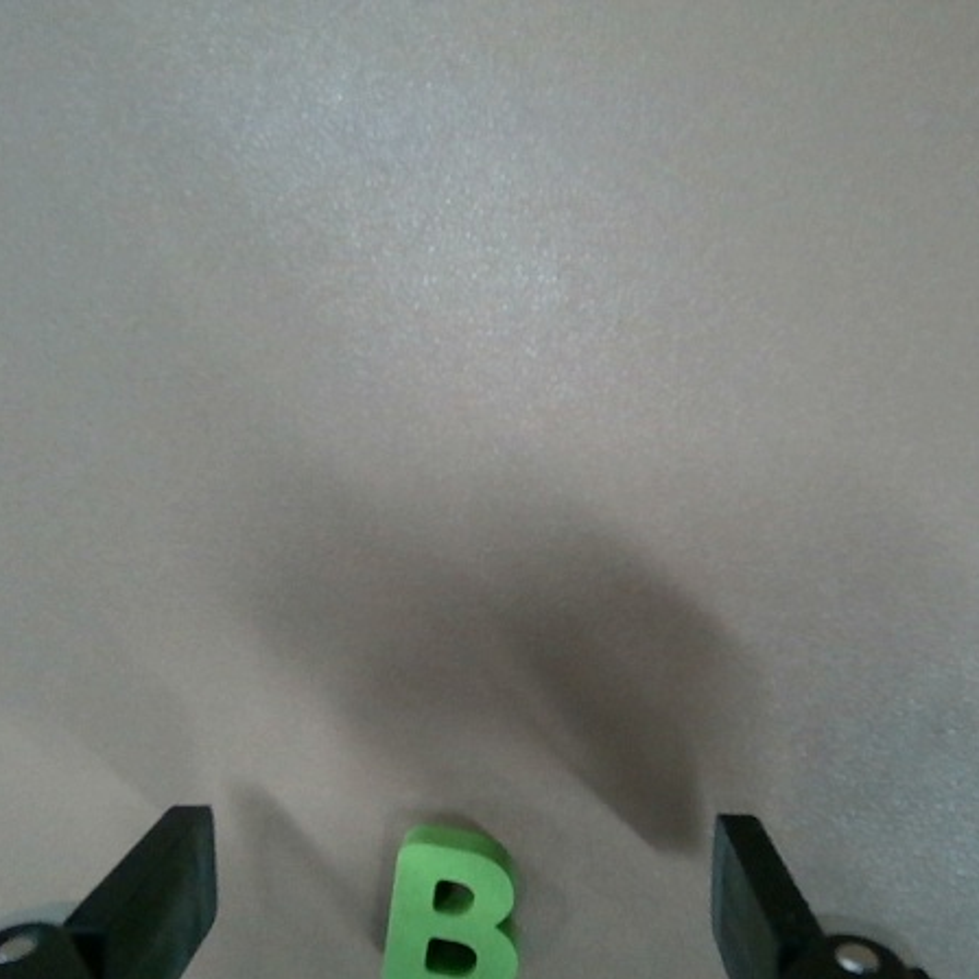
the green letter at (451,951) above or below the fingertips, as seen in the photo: Below.
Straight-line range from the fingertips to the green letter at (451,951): 2 cm.
